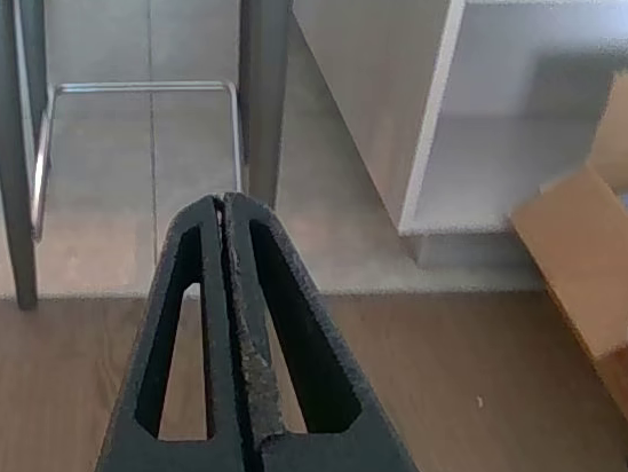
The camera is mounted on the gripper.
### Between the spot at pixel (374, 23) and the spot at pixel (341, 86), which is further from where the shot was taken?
the spot at pixel (341, 86)

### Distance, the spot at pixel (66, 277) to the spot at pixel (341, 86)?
0.66 meters

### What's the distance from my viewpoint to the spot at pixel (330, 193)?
1.43 meters

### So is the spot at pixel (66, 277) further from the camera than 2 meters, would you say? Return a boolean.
false

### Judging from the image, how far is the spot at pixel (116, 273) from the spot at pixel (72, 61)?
0.86 meters

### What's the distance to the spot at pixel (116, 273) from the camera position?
1.17 meters

